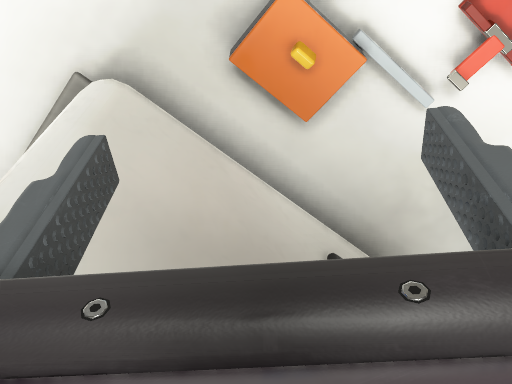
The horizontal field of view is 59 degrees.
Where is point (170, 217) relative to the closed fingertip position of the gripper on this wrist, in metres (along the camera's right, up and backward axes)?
(-0.082, -0.040, -0.257)

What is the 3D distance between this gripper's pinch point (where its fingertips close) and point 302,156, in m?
0.462

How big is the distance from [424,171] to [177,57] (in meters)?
0.363

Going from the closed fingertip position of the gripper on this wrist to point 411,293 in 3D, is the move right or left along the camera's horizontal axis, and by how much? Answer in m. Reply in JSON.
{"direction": "right", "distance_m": 0.021}

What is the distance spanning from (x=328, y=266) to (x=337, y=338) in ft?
0.048

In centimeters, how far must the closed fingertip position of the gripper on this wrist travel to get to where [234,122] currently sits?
43.8

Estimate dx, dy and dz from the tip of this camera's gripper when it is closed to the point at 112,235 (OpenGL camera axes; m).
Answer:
(-0.115, -0.050, -0.192)

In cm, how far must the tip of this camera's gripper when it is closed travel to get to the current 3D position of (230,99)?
42.6

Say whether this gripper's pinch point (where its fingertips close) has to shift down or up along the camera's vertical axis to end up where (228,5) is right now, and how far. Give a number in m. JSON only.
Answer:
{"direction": "up", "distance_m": 0.194}

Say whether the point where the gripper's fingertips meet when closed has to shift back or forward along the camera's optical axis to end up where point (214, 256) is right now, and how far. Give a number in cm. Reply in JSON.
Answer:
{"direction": "forward", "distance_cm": 26.2}

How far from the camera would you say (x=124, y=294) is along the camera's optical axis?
0.248 ft

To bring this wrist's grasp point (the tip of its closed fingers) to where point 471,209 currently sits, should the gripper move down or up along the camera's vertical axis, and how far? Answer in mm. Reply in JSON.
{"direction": "down", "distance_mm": 21}

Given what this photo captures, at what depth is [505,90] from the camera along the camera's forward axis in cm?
56.5

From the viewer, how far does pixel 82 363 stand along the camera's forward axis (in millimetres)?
65

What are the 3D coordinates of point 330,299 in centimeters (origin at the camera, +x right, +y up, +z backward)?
(1.2, -1.7, -7.0)

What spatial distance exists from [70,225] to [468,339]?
0.107 m

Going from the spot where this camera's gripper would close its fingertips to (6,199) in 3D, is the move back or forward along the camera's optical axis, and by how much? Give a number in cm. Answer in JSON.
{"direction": "forward", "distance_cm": 16.1}

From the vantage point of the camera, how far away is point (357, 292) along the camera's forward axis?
7.1cm

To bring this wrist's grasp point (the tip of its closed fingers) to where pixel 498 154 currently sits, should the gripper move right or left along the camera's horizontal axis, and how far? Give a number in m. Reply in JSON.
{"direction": "right", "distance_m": 0.062}

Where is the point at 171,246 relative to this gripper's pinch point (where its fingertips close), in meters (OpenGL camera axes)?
(-0.076, -0.063, -0.230)
